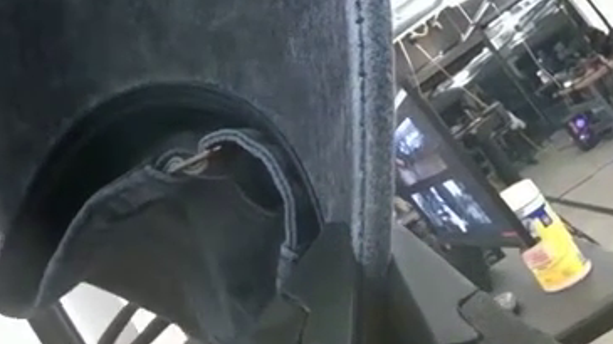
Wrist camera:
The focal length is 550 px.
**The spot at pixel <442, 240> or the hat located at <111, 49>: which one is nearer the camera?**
hat located at <111, 49>

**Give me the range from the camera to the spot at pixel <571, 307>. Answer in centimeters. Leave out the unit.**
101

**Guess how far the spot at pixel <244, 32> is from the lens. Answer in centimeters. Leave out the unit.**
16

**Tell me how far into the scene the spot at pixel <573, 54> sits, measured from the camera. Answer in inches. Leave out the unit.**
200

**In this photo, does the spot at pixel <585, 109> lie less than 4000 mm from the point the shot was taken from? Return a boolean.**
False

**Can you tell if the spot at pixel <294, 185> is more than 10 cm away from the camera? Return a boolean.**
True

